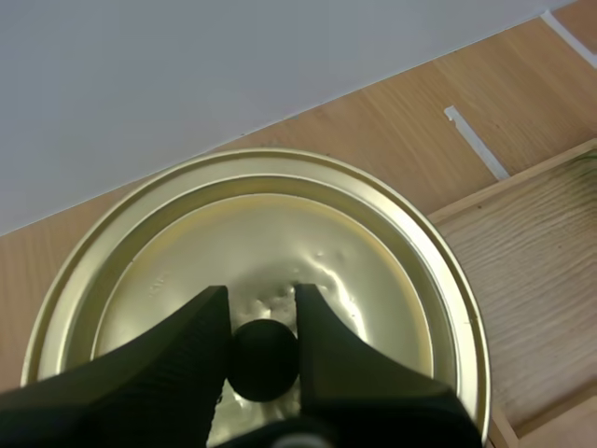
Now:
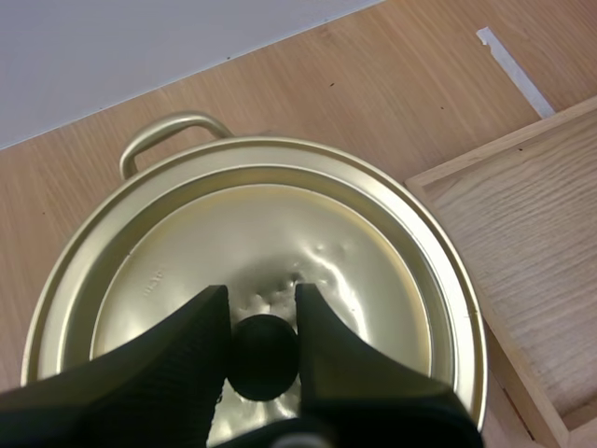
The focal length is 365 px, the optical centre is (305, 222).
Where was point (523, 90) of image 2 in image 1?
[483, 157]
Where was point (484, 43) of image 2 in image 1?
[450, 119]
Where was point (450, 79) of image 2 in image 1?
[423, 149]
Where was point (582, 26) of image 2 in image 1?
[528, 105]
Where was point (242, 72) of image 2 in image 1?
[254, 145]
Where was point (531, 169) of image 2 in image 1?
[489, 223]
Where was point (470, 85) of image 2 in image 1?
[439, 154]
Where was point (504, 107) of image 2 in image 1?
[467, 172]
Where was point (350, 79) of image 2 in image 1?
[341, 150]
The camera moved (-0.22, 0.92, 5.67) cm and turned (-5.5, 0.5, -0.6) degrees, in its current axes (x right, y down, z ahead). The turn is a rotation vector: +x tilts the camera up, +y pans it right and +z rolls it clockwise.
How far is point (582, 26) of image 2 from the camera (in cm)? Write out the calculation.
Match in image 1: (528, 105)
Lens distortion: small
Without the rotation = (528, 105) rotated by (5.5, -0.5, 0.6) degrees = (533, 68)
Disparity in x = 533 - 582 = -49 px
Pixels from centre = 533 - 305 = 228 px
Depth = (focal length * move right - pixels from centre * move ahead) / disparity = (365 * (-0.22) - 228 * 5.67) / (-49) = (-80.3 - 1292.76) / (-49) = -1373.06 / (-49) = 28.0 cm
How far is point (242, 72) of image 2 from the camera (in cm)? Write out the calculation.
Match in image 1: (254, 145)
Lens distortion: small
Without the rotation = (254, 145) rotated by (5.5, -0.5, 0.6) degrees = (250, 107)
Disparity in y = 107 - 72 = 35 px
Pixels from centre = 107 - 222 = -115 px
Depth = (focal length * move down - pixels from centre * move ahead) / disparity = (365 * 0.92 - (-115) * 5.67) / 35 = (335.8 - (-652.05)) / 35 = 987.85 / 35 = 28.2 cm
